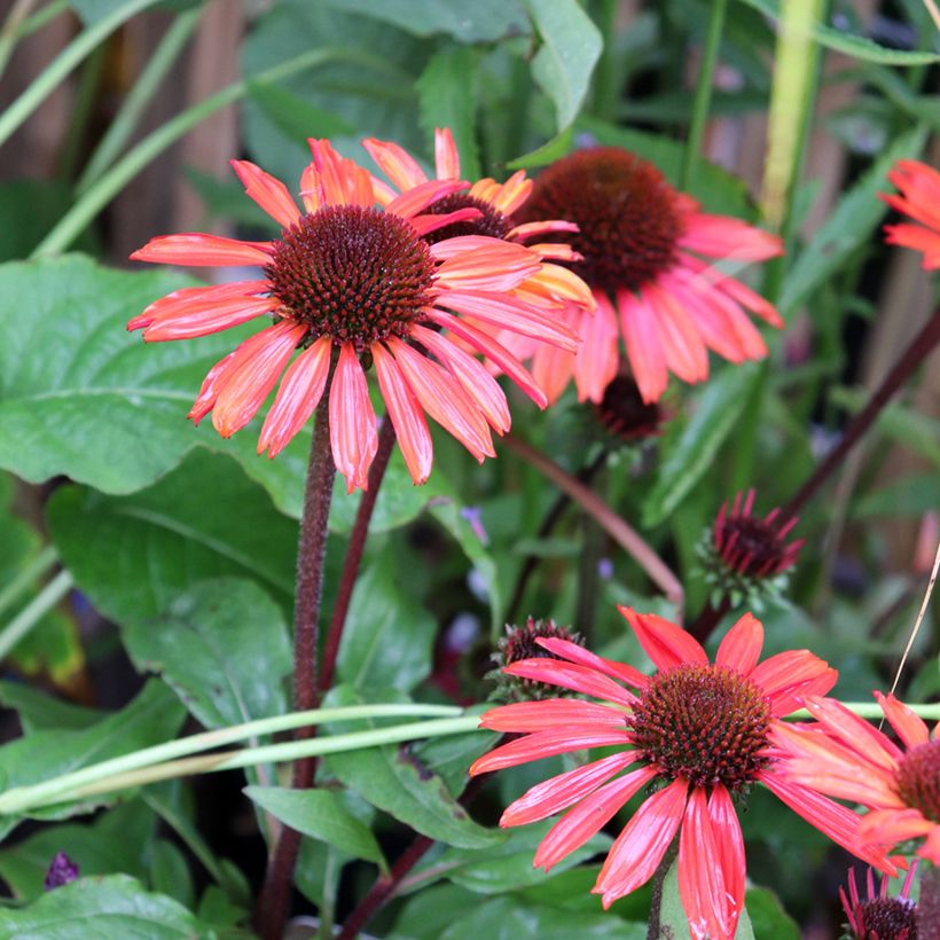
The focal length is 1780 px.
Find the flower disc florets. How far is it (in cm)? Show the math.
Pixel: (352, 274)
Endpoints: (271, 260), (430, 287)
Size in the image = sqrt((430 - 271)**2 + (287 - 260)**2) = 161 px
Physical size ~ 3.1 cm
Depth = focal length * physical size / size in the image = 1780 * 3.1 / 161 = 34.3 cm
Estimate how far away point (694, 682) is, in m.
0.331
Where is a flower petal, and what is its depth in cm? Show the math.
Pixel: (203, 251)
Endpoints: (131, 255), (269, 252)
Size in the image = sqrt((269 - 131)**2 + (255 - 252)**2) = 138 px
Physical size ~ 2.7 cm
Depth = focal length * physical size / size in the image = 1780 * 2.7 / 138 = 34.8 cm
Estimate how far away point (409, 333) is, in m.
0.341
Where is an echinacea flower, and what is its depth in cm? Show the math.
Pixel: (354, 315)
Endpoints: (134, 257), (574, 346)
Size in the image = sqrt((574 - 134)**2 + (346 - 257)**2) = 449 px
Physical size ~ 8.6 cm
Depth = focal length * physical size / size in the image = 1780 * 8.6 / 449 = 34.1 cm
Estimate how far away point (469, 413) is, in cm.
33.4
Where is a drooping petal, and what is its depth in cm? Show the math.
Pixel: (547, 746)
Endpoints: (470, 765), (625, 729)
Size in the image = sqrt((625 - 470)**2 + (765 - 729)**2) = 159 px
Physical size ~ 2.9 cm
Depth = focal length * physical size / size in the image = 1780 * 2.9 / 159 = 32.5 cm
